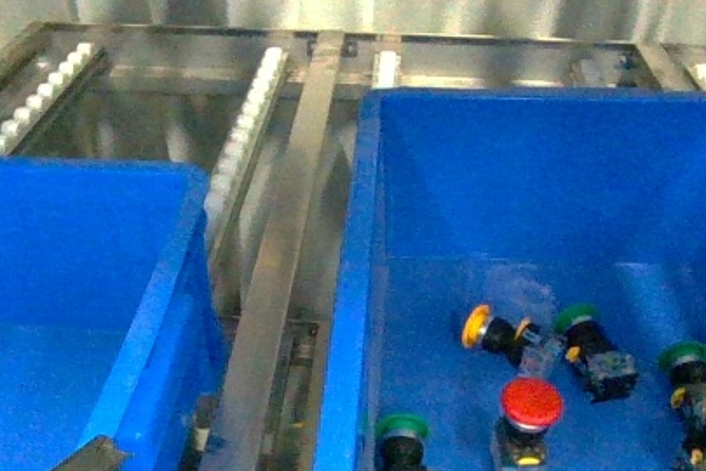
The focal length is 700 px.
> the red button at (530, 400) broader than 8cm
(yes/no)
No.
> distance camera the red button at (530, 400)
47.6cm.
